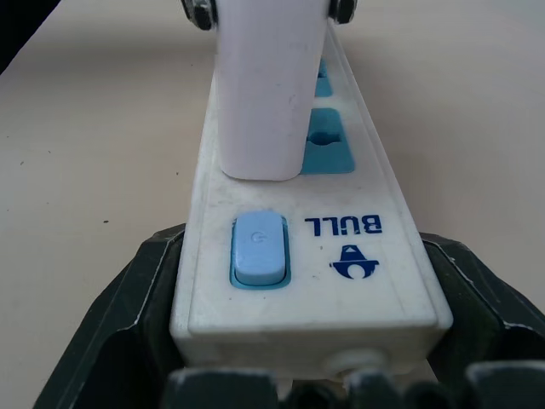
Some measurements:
Looking through the camera, the power strip seen at [297, 256] is about 73 mm away.
Measured from the camera, point [422, 304] is 64 mm away.
From the power strip seen at [297, 256] to point [276, 203] it is 15 mm.
The distance separating point [401, 365] and point [422, 304] is roughly 17 mm.
From where the picture was taken, point [345, 383] is about 72 mm away.
The depth of point [303, 25] is 66 mm.
